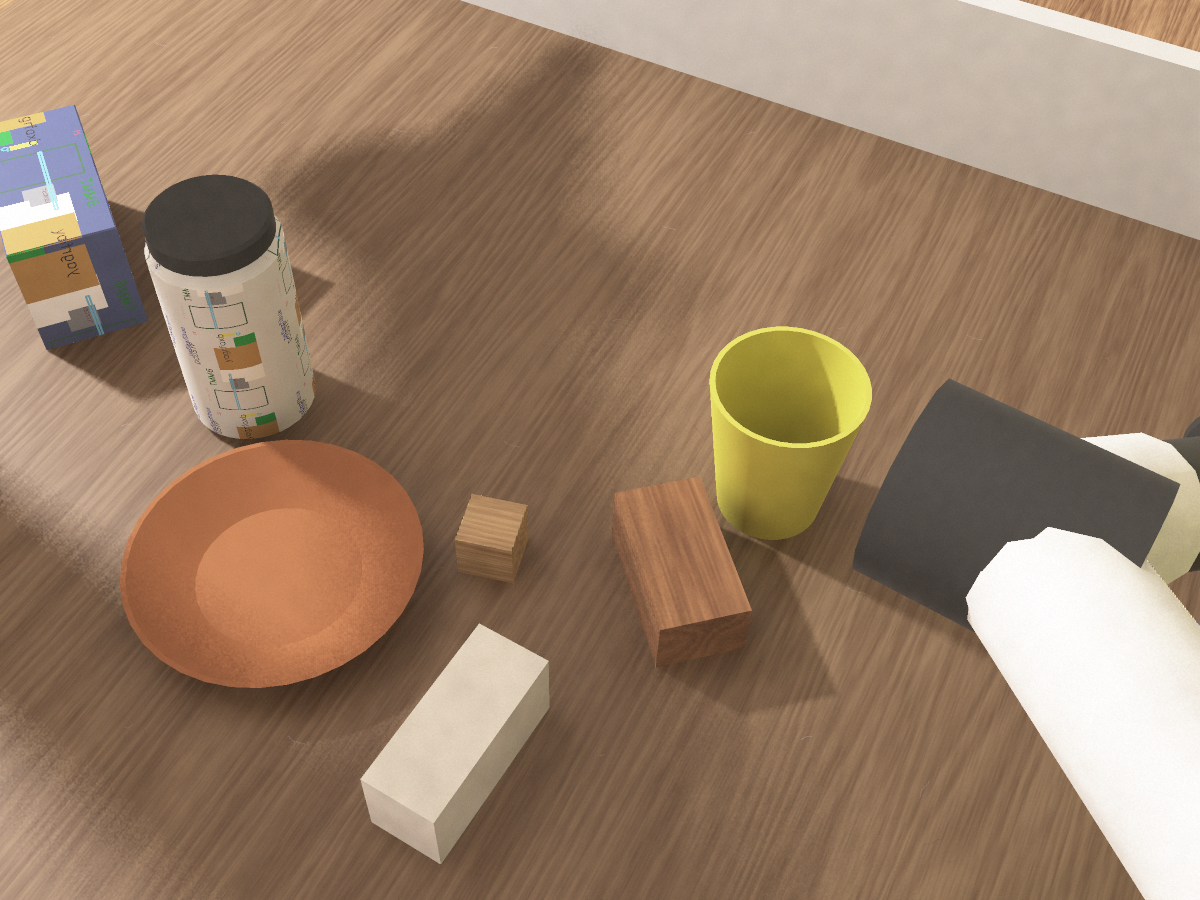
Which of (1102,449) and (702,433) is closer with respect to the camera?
(1102,449)

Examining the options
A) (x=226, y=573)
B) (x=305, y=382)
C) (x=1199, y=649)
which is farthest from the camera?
(x=305, y=382)

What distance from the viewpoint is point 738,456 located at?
0.706 m

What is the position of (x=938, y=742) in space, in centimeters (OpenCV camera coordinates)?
(17.3, 15.0, 68.7)

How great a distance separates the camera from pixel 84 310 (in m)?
0.831

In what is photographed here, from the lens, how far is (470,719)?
0.636 m

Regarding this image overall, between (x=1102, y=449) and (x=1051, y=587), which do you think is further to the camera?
(x=1102, y=449)

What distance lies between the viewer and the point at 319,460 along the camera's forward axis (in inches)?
30.27

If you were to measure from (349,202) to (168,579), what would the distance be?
326mm

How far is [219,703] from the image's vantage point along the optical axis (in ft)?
2.268

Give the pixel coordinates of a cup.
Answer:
(787,407)

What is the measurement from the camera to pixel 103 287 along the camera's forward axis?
824 mm

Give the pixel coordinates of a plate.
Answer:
[271, 563]

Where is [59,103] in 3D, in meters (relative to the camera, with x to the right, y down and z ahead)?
(-0.401, -0.257, 0.997)

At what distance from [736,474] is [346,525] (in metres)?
0.221

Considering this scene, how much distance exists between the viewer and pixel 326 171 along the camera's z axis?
3.137 ft

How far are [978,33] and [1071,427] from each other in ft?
0.917

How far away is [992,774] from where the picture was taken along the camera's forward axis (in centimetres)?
67.7

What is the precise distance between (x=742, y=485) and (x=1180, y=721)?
13.95 inches
